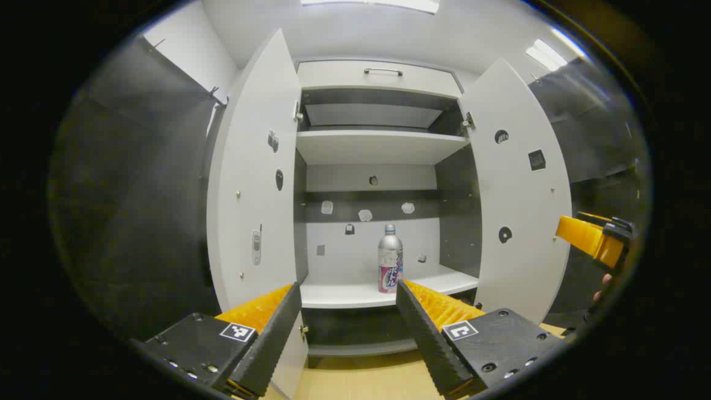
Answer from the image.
[request] Estimate depth: the spot at [425, 99]. Tell me briefly.
[reply] About 49.1 cm from the camera.
[request] Estimate depth: the spot at [447, 124]. Tell me briefly.
[reply] About 55.6 cm from the camera.
[request] Estimate depth: the spot at [463, 75]. Tell me briefly.
[reply] About 123.3 cm from the camera.
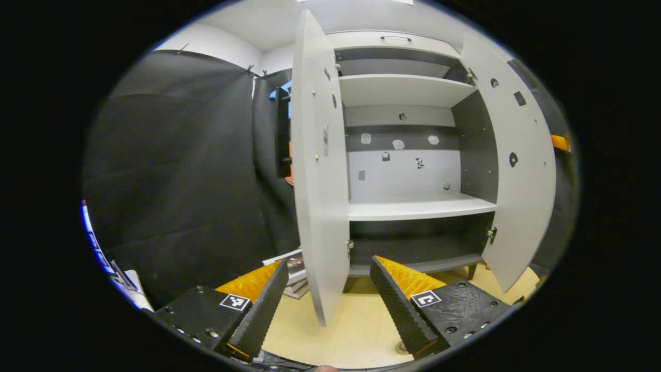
[request] Estimate depth: the spot at [305, 191]. Tell me briefly.
[reply] About 15.3 cm from the camera.
[request] Estimate depth: the spot at [350, 146]. Tell me briefly.
[reply] About 63.8 cm from the camera.
[request] Estimate depth: the spot at [350, 111]. Tell me briefly.
[reply] About 60.7 cm from the camera.
